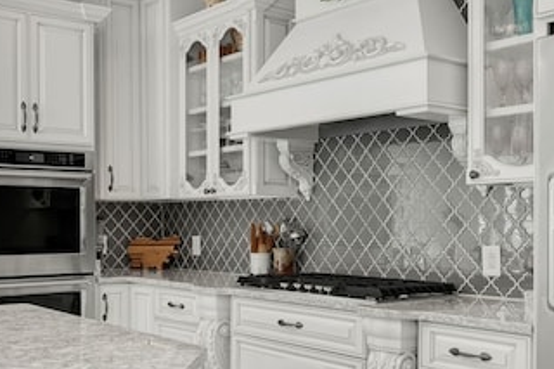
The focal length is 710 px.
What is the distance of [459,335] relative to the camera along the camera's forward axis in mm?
2526

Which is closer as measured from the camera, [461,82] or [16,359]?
[16,359]

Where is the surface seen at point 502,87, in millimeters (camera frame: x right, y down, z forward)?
(865, -369, 2852)

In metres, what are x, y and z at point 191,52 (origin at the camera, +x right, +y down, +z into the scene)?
(-0.53, -0.80, 4.37)

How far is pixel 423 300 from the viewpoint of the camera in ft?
9.72

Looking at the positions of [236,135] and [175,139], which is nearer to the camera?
[236,135]

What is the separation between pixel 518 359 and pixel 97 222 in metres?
3.05

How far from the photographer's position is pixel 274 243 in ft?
13.3

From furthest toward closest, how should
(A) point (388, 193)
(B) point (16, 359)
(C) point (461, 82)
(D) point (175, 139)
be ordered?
(D) point (175, 139) → (A) point (388, 193) → (C) point (461, 82) → (B) point (16, 359)

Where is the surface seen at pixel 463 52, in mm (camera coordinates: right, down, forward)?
(752, -531, 3009)

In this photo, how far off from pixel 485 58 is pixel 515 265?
854 mm

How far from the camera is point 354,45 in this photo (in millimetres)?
3129

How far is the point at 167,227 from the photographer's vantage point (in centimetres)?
498

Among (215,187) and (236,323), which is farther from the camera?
(215,187)

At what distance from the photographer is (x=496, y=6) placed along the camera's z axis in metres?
2.90

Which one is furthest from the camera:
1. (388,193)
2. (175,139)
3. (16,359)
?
(175,139)

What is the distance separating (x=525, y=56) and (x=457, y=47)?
11.4 inches

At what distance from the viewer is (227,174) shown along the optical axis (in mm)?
4084

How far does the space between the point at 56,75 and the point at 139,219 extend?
1.22 metres

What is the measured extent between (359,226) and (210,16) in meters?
1.49

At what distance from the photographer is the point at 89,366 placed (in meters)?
1.57

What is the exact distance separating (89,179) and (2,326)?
2.11m

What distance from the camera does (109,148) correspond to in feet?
14.5
